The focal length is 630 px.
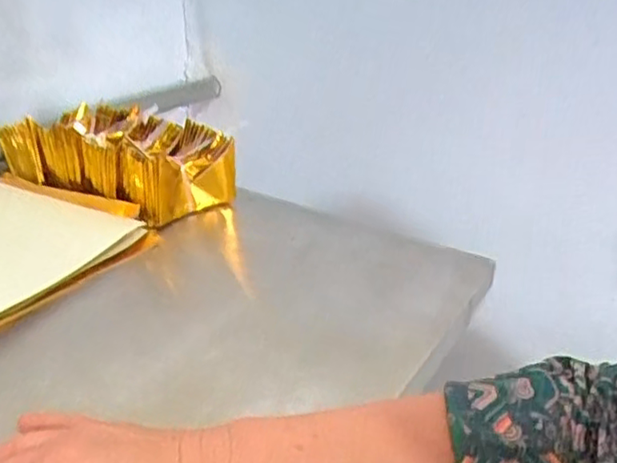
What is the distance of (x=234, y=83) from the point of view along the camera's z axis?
955 millimetres

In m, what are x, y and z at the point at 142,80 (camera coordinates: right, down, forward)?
(-0.273, -0.247, 1.043)

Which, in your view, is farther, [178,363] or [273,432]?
[178,363]

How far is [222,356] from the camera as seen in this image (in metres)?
0.47

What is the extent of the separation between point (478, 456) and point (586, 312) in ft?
1.88

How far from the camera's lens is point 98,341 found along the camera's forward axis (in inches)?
18.78

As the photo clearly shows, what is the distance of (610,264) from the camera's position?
2.489ft

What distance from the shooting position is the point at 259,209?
0.67m

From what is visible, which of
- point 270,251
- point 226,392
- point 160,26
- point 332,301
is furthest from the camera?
point 160,26

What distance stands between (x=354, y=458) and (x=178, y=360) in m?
0.19

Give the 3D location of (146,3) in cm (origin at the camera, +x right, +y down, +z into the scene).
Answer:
(-24.3, -34.1, 95.2)

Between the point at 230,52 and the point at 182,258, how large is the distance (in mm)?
435

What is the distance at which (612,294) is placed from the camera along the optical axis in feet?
2.59

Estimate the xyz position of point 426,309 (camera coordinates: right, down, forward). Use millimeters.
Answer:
(102, 68, 549)

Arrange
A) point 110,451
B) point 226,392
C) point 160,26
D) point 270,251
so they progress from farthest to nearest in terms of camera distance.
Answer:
1. point 160,26
2. point 270,251
3. point 226,392
4. point 110,451

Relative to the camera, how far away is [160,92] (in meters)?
1.05

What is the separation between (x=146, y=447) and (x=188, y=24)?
2.575 ft

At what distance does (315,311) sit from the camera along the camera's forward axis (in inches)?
21.30

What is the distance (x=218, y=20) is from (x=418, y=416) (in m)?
0.72

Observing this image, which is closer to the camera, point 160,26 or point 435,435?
point 435,435

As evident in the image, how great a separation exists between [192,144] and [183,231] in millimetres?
95

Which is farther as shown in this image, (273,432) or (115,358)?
(115,358)

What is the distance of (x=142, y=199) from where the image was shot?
63.4 cm
